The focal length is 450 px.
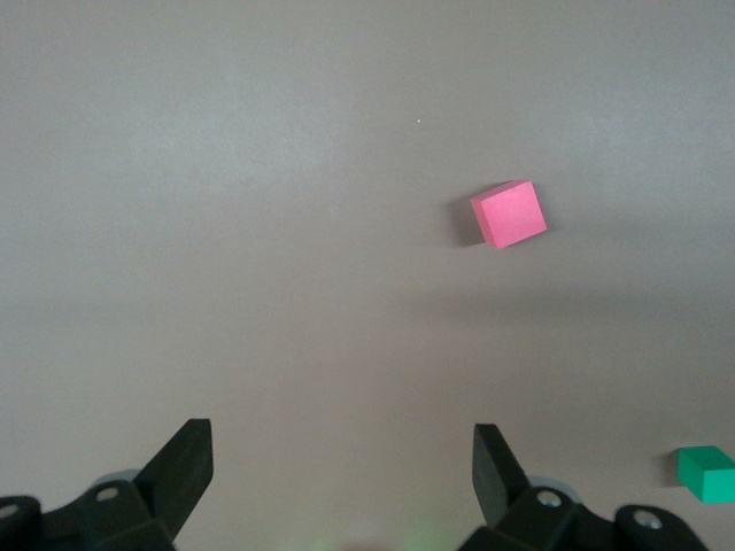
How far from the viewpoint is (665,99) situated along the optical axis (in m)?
0.517

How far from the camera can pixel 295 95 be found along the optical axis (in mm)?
527

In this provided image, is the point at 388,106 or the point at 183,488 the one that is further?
the point at 388,106

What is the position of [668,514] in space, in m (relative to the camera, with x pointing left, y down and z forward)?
(-0.066, 0.052, 0.097)

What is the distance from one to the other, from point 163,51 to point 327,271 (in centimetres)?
32.5

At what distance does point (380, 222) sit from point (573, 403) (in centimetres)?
36.2

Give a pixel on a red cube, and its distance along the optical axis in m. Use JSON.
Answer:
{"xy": [508, 214], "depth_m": 0.493}

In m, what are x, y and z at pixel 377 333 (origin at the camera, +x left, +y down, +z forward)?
(-0.008, 0.070, 0.590)

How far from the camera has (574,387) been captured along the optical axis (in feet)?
1.969

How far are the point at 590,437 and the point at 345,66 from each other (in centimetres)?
58.7

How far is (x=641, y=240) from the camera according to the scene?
554mm

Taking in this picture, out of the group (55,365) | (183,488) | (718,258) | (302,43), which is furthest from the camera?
(55,365)

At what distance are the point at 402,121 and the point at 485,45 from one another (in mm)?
126

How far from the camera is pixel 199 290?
0.584 metres

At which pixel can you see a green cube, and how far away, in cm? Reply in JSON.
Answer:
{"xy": [706, 474], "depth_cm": 57.0}

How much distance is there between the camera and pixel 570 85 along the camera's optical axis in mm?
517

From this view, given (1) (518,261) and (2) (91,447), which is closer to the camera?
(1) (518,261)

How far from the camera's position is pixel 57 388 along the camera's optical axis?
2.040ft

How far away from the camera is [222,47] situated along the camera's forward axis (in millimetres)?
518
